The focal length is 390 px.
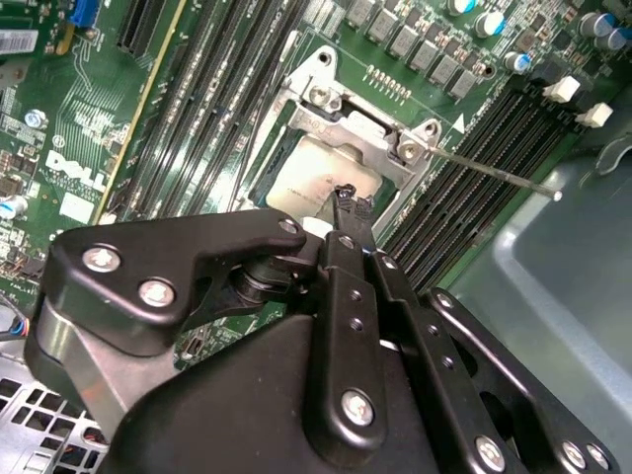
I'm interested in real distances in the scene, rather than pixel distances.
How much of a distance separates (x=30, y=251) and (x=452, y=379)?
0.670ft

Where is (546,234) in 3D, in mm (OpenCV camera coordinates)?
(107, 0, 178)

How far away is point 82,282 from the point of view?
6.5 centimetres

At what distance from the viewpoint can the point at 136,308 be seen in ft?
0.214

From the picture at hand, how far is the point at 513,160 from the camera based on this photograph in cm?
17.8

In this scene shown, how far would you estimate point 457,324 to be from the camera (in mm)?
114

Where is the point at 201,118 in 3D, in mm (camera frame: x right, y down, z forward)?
(-48, -49, 165)

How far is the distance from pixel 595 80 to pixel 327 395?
7.25 inches

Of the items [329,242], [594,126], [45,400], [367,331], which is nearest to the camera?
[367,331]

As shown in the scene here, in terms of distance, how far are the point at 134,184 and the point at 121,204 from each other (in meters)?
0.011

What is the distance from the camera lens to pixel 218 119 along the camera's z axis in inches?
6.52

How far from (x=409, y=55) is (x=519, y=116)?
2.22 inches

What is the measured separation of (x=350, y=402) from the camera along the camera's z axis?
6.5 cm

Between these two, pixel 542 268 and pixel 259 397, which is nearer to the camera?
pixel 259 397

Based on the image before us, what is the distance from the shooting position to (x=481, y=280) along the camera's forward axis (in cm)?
19.6

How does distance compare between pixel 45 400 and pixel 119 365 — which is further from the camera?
pixel 45 400

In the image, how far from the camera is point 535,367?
14.9cm
